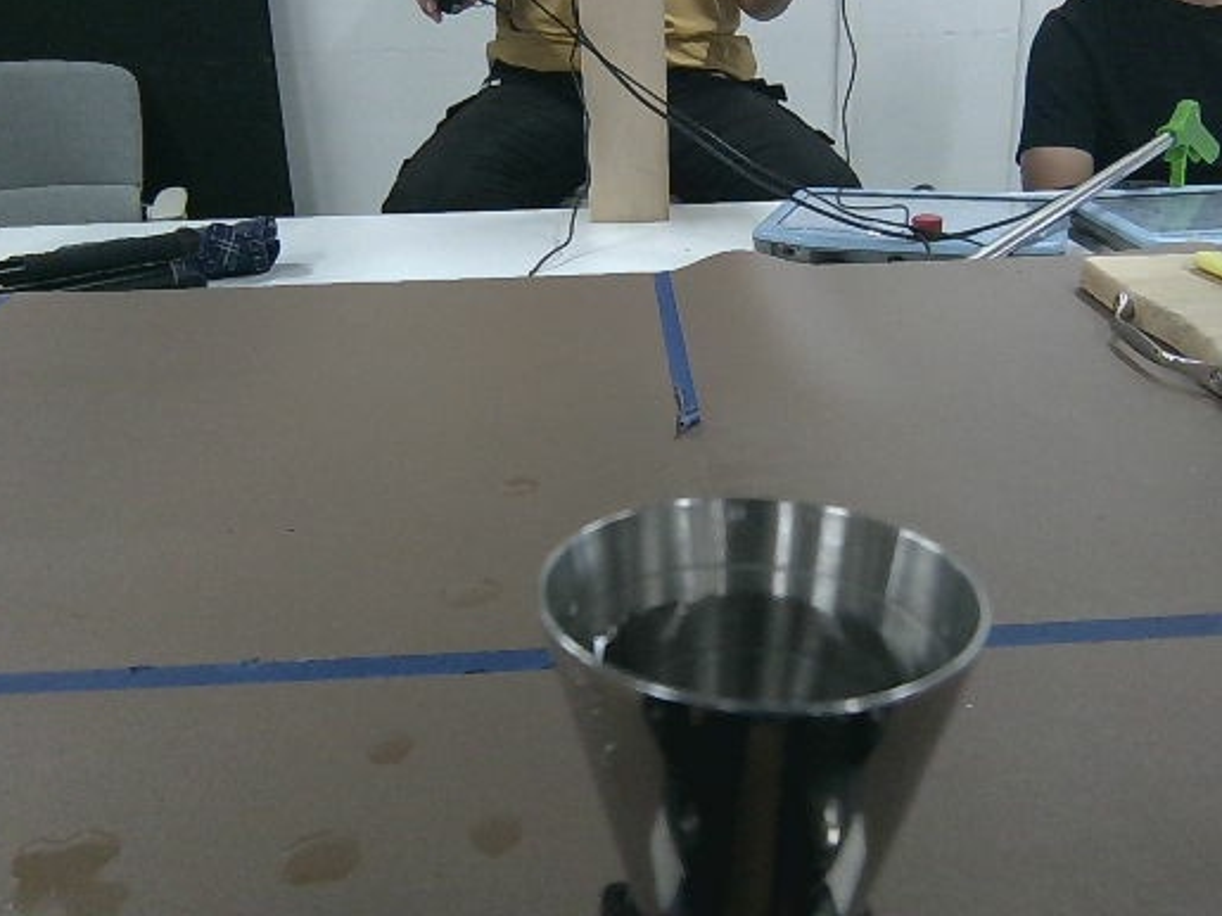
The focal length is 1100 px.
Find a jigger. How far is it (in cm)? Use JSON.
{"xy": [762, 656], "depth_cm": 19.3}
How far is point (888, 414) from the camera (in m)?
0.47
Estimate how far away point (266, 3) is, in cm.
225.5
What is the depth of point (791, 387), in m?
0.50
